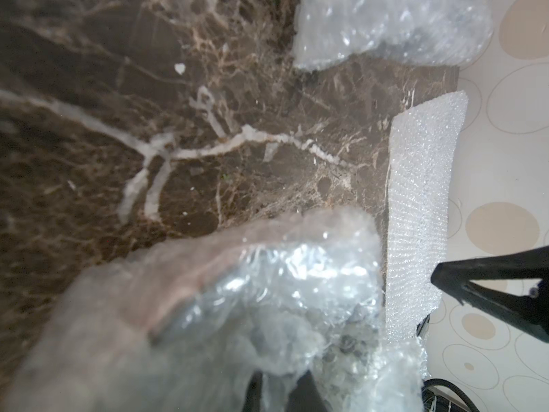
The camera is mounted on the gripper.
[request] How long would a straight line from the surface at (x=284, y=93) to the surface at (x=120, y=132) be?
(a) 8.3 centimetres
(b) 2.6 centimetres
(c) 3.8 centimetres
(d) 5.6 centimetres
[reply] a
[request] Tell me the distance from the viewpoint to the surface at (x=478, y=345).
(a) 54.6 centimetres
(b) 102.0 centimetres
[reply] a
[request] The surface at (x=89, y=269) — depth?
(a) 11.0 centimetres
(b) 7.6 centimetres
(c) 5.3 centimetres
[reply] b
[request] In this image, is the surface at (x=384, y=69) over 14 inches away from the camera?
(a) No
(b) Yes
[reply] a
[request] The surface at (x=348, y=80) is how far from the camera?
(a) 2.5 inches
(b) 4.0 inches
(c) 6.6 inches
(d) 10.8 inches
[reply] c
